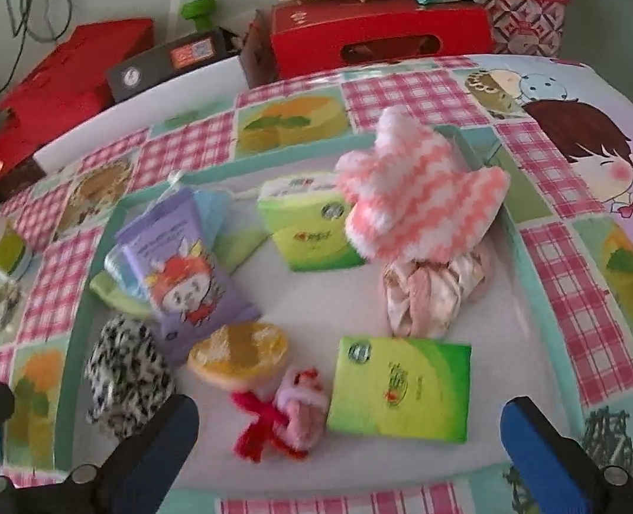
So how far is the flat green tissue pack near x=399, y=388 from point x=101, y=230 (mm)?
323 mm

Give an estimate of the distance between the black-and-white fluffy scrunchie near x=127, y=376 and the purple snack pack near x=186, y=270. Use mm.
72 mm

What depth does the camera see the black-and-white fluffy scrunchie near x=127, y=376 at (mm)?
178 mm

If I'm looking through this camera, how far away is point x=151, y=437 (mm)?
76 mm

